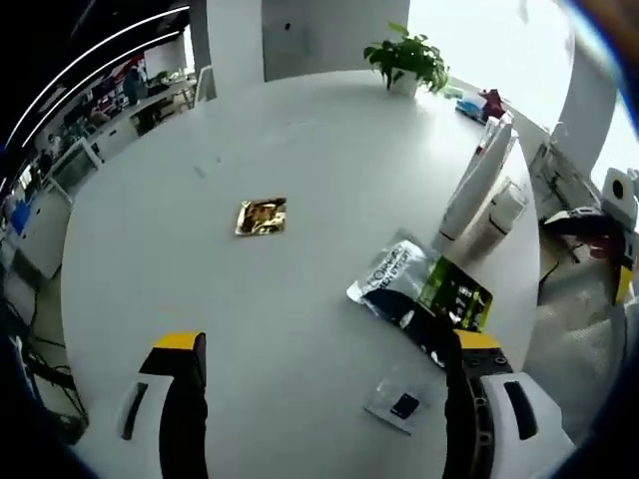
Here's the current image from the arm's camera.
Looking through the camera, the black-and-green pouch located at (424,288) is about twenty-one centimetres away.
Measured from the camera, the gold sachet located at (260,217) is twenty-seven centimetres away.
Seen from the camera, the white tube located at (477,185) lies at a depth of fifteen centimetres.
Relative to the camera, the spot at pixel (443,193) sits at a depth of thirty-one centimetres.
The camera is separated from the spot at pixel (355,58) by one hundred eighty-six centimetres.
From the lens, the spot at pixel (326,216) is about twenty-seven centimetres away.
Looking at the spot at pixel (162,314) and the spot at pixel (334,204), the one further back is the spot at pixel (334,204).
